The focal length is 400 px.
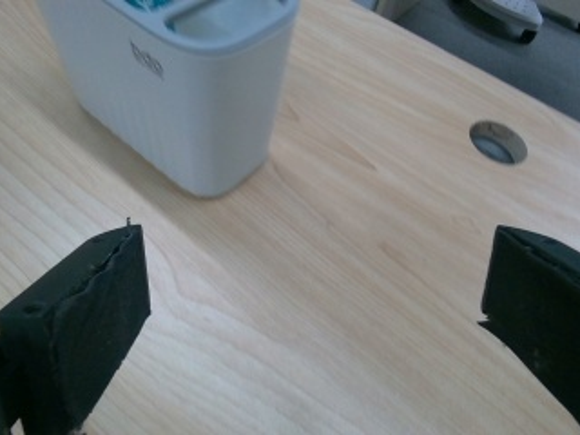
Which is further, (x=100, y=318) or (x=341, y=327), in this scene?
(x=341, y=327)

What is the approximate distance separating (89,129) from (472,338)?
0.280 metres

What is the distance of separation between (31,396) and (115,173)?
214mm

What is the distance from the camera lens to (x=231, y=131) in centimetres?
20.8

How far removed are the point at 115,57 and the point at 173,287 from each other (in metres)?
0.123

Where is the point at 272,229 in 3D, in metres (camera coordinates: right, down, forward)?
(-0.011, 0.007, 0.249)

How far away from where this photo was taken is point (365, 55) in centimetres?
36.8

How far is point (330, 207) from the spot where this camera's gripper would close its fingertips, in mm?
155

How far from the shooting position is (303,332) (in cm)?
21.6

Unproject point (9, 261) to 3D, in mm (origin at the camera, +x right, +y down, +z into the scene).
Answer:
(-152, 24, 210)

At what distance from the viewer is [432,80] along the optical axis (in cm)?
36.3

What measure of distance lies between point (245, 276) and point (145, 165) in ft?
0.337

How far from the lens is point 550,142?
340 mm

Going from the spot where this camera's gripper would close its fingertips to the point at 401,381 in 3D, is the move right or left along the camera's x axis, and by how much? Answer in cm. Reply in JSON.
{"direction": "right", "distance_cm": 5.3}

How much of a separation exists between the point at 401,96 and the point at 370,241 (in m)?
0.155

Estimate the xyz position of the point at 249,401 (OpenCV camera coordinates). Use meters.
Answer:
(-0.020, 0.091, 0.193)

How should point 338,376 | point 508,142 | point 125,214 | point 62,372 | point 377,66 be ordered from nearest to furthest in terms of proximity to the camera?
1. point 62,372
2. point 338,376
3. point 125,214
4. point 508,142
5. point 377,66

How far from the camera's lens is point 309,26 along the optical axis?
1.246ft

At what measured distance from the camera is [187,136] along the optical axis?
7.97 inches

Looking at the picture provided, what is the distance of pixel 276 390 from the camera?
198 millimetres

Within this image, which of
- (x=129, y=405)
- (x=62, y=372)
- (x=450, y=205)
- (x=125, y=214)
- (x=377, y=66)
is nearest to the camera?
(x=62, y=372)

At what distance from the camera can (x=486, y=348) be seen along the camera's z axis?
0.228 m

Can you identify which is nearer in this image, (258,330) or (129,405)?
(129,405)

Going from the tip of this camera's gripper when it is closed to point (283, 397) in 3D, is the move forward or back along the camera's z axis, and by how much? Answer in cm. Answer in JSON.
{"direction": "forward", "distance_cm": 8.4}

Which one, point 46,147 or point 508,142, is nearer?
point 46,147

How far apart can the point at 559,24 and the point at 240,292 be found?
6.897ft

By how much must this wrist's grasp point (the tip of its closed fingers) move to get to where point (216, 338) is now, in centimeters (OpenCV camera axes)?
(-4.5, 5.7, 9.4)
